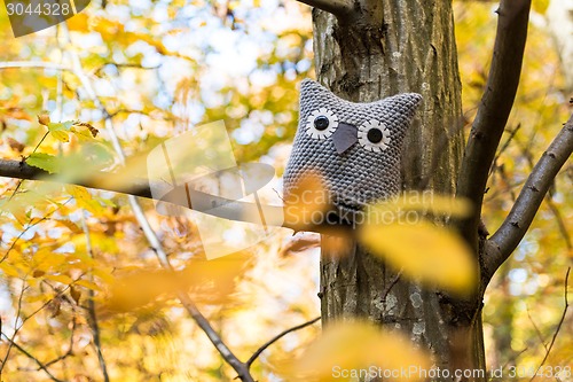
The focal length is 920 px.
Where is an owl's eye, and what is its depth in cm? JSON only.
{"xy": [374, 135], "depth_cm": 124.2}
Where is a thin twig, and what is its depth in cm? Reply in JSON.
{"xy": [277, 338], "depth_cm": 144.0}
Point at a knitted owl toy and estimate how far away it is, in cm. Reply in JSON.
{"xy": [350, 146], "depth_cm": 125.0}
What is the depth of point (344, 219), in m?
1.21
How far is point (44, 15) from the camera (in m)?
1.99
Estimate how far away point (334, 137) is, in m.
1.25
